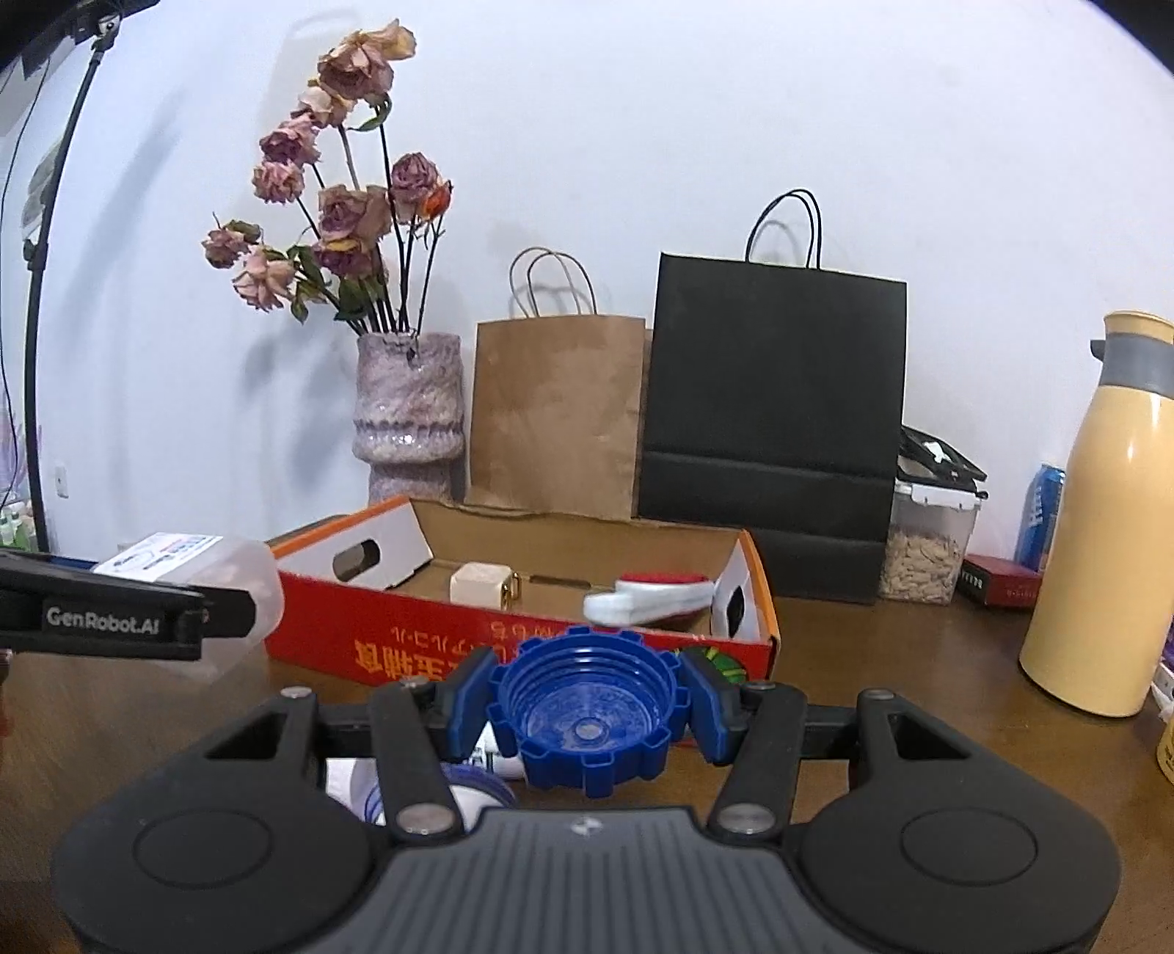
Operator: When painting this scene from back to front, would the blue can seen at [1041, 508] be painted before the blue bottle cap seen at [593, 707]?
Robot: yes
Operator: Someone facing the camera is told to glance toward the black paper bag seen at [776, 369]. With 12 o'clock straight ahead, should they glance nearer 3 o'clock or 9 o'clock?
Robot: 9 o'clock
Operator: After a horizontal flip of the picture, which one should I tell a viewer is the leftmost, the blue bottle cap seen at [593, 707] or the blue can seen at [1041, 508]?
Robot: the blue can
Operator: Reading the image from its top edge downward, does the blue can seen at [1041, 508] come after the blue bottle cap seen at [593, 707]?
Robot: no
Operator: Where, right or left, would the blue can seen at [1041, 508] be in a top-bottom flipped copy of the picture?
Robot: right
